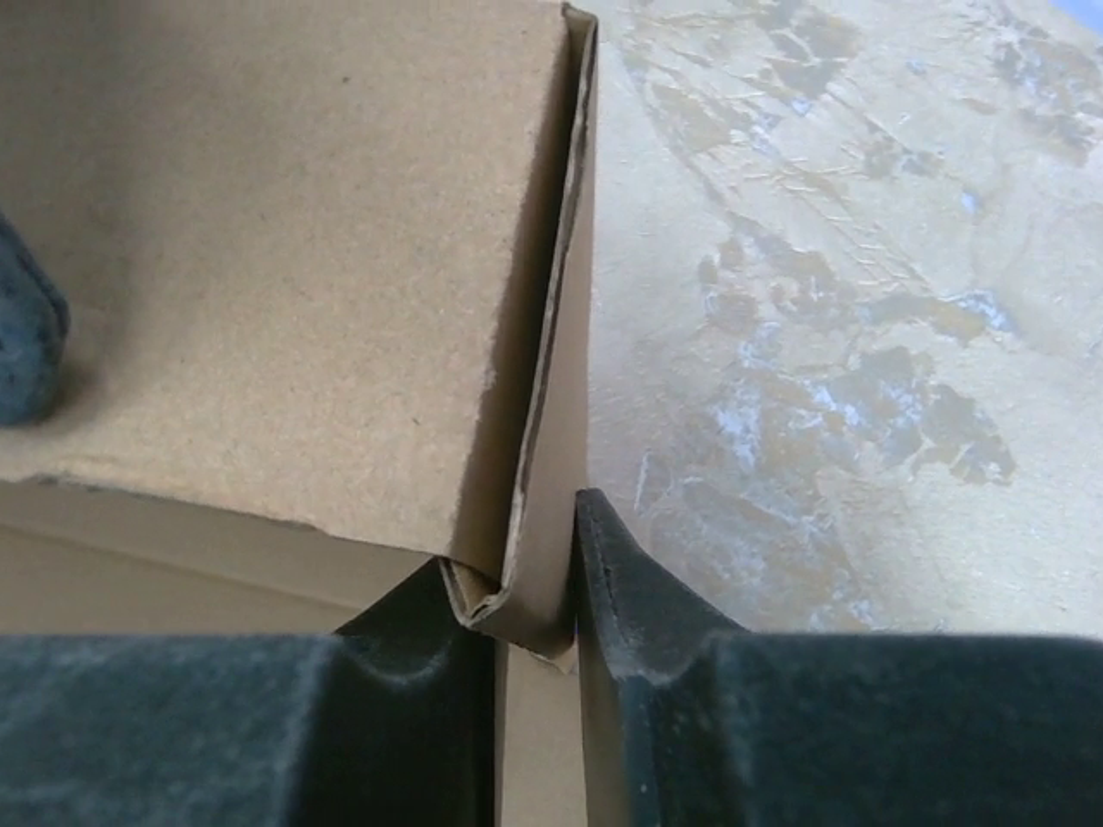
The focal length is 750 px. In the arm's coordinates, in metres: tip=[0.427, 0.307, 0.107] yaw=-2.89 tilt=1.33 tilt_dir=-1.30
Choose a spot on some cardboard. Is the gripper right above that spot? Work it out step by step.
Cardboard: at (286, 173)
Spot straight below the gripper: (543, 502)
Gap right in the image ~ -0.020 m
Gap up in the image ~ 0.006 m
Image right, in the arm's axes = (cos(yaw), sin(yaw)) = (cos(-2.89), sin(-2.89)) = (-0.969, -0.249)
Image up, in the arm's axes = (-sin(yaw), cos(yaw)) = (0.249, -0.969)
Move = gap right * image right + gap up * image up = -0.020 * (-0.969, -0.249) + 0.006 * (0.249, -0.969) = (0.021, -0.001) m
Target = tip + move = (0.427, 0.307) + (0.021, -0.001) = (0.448, 0.306) m
Distance to move = sqrt(0.021**2 + (-0.001)**2) = 0.021 m
Lined up (within 0.02 m)? 0.021 >= 0.02, so no
